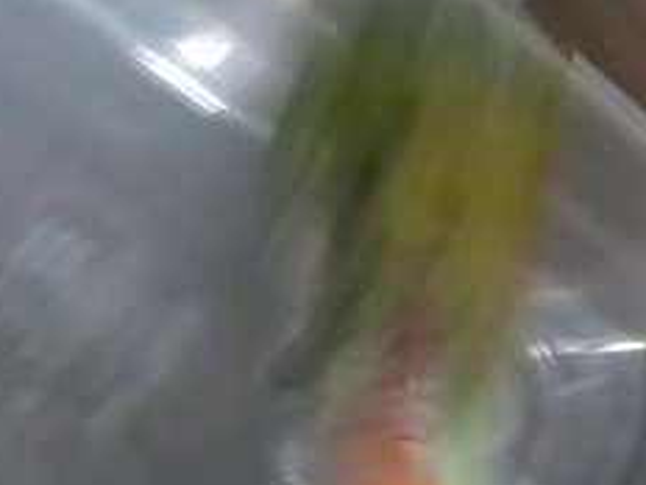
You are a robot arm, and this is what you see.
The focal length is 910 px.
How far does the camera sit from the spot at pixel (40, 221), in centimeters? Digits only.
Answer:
21.0
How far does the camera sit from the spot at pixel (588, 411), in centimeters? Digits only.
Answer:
23.1
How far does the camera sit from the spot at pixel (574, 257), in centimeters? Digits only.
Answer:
23.0
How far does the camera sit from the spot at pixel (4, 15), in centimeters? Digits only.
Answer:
21.4
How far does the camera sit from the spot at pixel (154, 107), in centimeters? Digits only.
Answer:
21.9
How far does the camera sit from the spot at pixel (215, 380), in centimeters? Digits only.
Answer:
21.4
